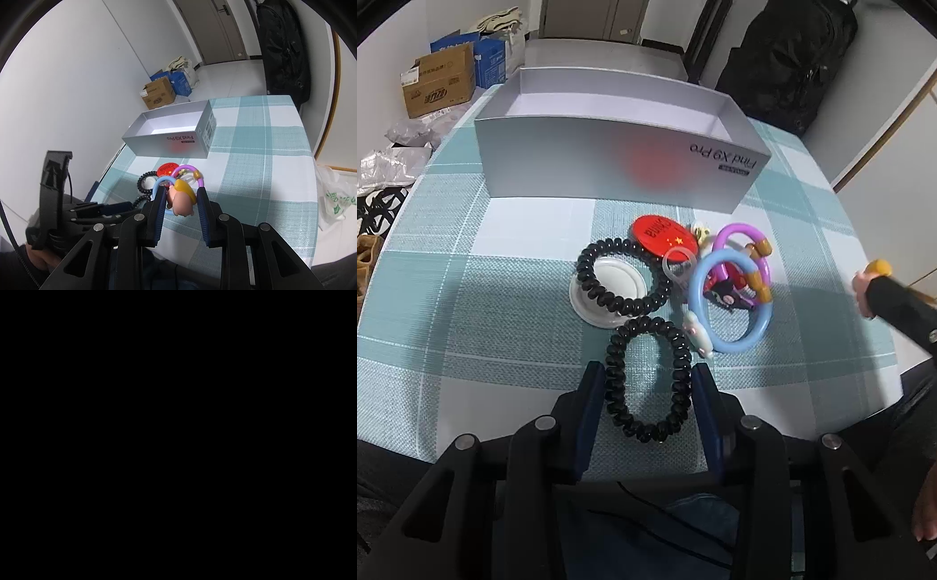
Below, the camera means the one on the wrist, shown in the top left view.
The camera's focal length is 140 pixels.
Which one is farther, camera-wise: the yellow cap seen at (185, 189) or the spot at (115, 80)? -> The spot at (115, 80) is more distant.
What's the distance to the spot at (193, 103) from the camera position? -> Roughly 10.3 inches.
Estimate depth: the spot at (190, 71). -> About 54.4 inches from the camera.
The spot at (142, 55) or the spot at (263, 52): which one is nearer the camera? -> Looks like the spot at (263, 52).
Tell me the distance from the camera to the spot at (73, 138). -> Roughly 29.1 inches.
